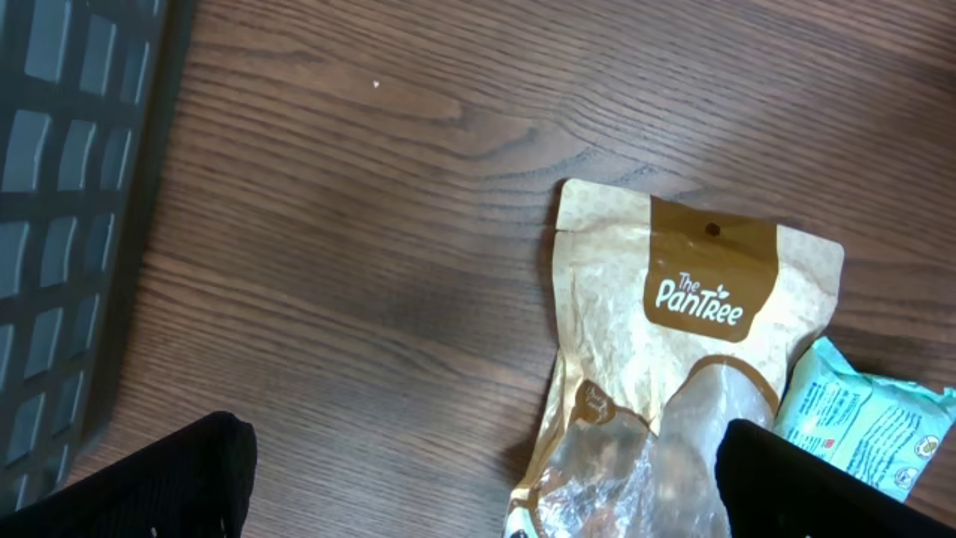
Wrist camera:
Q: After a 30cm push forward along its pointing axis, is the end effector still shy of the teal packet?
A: Nope.
